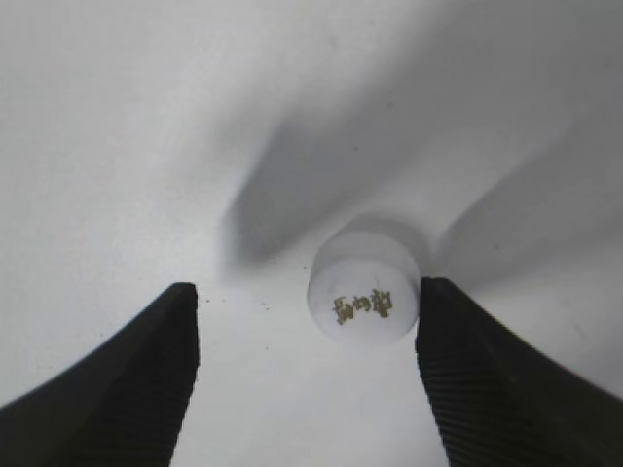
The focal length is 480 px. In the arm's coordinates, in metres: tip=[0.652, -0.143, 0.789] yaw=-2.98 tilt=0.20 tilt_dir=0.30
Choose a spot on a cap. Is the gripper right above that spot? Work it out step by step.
Cap: at (365, 292)
Spot straight below the gripper: (309, 314)
Gap right in the image ~ 0.015 m
Gap up in the image ~ 0.016 m
Image right, in the arm's axes = (cos(yaw), sin(yaw)) = (cos(-2.98), sin(-2.98)) = (-0.987, -0.161)
Image up, in the arm's axes = (-sin(yaw), cos(yaw)) = (0.161, -0.987)
Move = gap right * image right + gap up * image up = 0.015 * (-0.987, -0.161) + 0.016 * (0.161, -0.987) = (-0.012, -0.018) m
Goal = tip + move = (0.652, -0.143) + (-0.012, -0.018) = (0.640, -0.161) m
Distance to move = sqrt((-0.012)**2 + (-0.018)**2) = 0.022 m
Lined up (within 0.02 m)? 0.022 >= 0.02, so no
